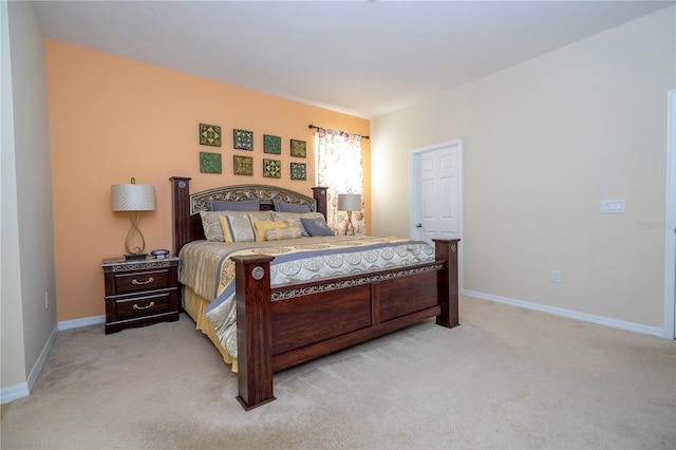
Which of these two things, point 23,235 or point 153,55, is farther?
point 153,55

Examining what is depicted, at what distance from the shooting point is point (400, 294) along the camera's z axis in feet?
8.71

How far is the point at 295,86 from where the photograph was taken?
4191 millimetres

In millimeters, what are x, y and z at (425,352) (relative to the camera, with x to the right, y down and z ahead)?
(656, 959, 2469)

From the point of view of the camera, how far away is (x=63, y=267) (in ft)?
10.3

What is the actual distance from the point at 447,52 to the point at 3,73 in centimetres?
349

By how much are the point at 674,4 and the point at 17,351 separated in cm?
523

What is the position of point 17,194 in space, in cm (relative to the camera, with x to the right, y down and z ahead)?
(-186, -17, 190)

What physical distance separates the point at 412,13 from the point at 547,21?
3.96 feet

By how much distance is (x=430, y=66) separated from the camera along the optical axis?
12.0ft

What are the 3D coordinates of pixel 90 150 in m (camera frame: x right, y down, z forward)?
(-2.45, -0.74, 3.25)

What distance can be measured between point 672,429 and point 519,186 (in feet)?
8.60

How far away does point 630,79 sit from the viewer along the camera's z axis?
290 centimetres

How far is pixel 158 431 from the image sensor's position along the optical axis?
158 cm

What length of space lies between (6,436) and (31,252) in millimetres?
1094

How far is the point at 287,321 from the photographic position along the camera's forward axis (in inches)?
79.0

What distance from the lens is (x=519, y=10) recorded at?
2.66 meters

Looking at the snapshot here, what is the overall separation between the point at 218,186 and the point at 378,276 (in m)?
2.53

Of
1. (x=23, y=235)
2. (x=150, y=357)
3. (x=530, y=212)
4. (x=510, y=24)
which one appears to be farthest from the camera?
(x=530, y=212)

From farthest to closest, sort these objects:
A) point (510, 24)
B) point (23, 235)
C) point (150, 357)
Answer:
1. point (510, 24)
2. point (150, 357)
3. point (23, 235)

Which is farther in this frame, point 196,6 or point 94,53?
point 94,53

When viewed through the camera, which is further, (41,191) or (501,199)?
(501,199)

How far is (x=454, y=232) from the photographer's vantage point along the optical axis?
14.7 ft
